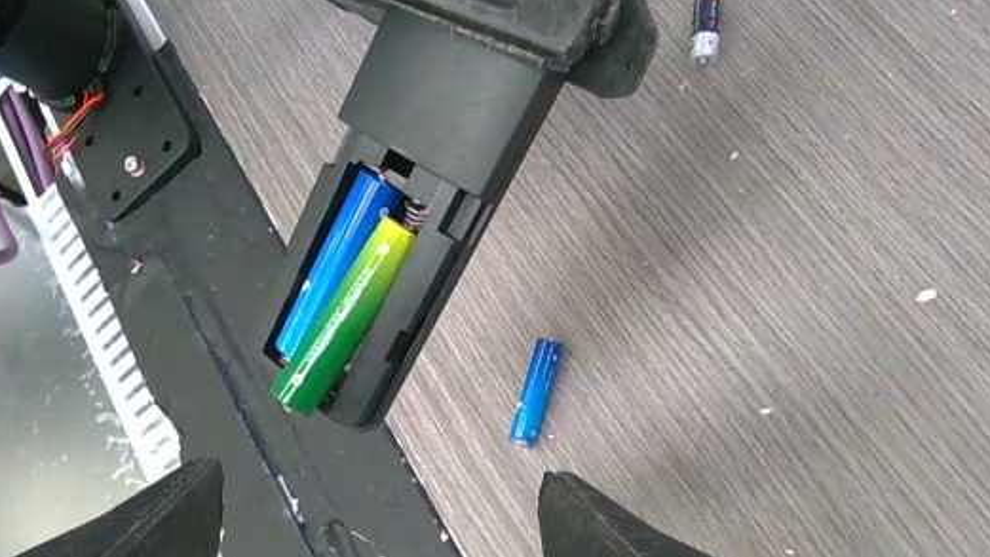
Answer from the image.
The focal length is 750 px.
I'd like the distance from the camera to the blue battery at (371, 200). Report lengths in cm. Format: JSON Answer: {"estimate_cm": 14.7}
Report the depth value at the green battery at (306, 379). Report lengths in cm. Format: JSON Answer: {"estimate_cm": 15.1}
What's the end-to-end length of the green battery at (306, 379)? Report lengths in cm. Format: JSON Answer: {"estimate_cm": 4.3}
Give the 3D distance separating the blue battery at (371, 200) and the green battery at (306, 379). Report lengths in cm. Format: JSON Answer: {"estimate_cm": 3.8}
